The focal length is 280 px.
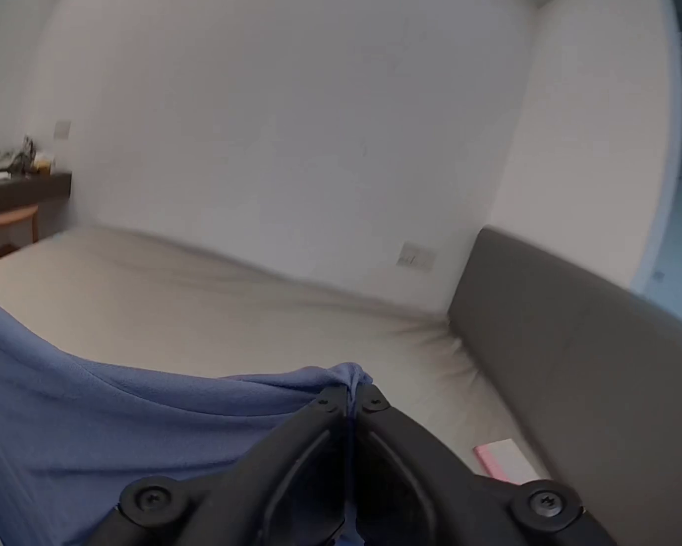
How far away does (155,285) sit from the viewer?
0.88 m

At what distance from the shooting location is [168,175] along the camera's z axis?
113.3 cm

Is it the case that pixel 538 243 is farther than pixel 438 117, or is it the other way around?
pixel 438 117

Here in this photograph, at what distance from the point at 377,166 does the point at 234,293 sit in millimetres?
791

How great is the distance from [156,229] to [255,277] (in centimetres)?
60.7

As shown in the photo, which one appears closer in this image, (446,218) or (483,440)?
(483,440)

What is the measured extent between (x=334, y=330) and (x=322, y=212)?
20.83 inches

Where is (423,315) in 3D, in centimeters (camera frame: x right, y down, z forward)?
(40.0, 20.6, 132.0)

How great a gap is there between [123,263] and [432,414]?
4.025 feet

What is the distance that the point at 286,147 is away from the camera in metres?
1.12

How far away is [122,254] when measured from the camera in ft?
3.22

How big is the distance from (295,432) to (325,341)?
84.7 centimetres

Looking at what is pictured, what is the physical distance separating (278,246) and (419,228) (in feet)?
2.15

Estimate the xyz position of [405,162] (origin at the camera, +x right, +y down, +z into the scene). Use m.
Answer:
(0.282, -0.487, 1.154)

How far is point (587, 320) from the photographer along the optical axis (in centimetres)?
53.8

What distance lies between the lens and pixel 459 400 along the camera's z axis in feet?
2.52

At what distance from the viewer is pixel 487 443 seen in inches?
23.92

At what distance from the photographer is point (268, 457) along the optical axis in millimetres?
64

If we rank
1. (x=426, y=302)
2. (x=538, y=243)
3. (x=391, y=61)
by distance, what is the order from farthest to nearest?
1. (x=426, y=302)
2. (x=391, y=61)
3. (x=538, y=243)

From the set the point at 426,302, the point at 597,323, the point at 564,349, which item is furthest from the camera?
the point at 426,302

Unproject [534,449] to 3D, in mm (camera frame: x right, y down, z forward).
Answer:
(543, 511, 572)

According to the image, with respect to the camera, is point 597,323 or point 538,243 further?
point 538,243

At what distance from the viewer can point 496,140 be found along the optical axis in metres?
1.11
